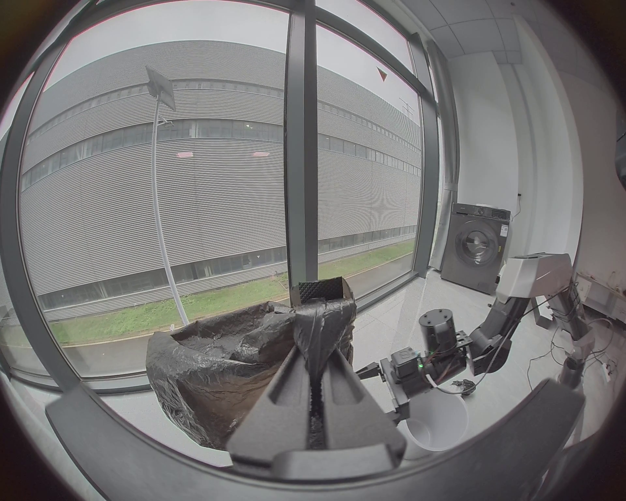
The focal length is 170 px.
Estimate the camera's range to the spot at pixel 450,263. Answer: ~137.0 centimetres
closer to camera: the spot at pixel 222,255 or the spot at pixel 198,182? Answer: the spot at pixel 198,182
Tell me which of the spot at pixel 366,307 and the spot at pixel 171,232 is more distant from the lens. Answer: the spot at pixel 366,307
Which one is closer to the lens, the spot at pixel 181,247 or the spot at pixel 448,273, in this image? Answer: the spot at pixel 181,247
How far is the spot at pixel 181,247 to the spot at pixel 198,182? Answer: ~25.0 centimetres
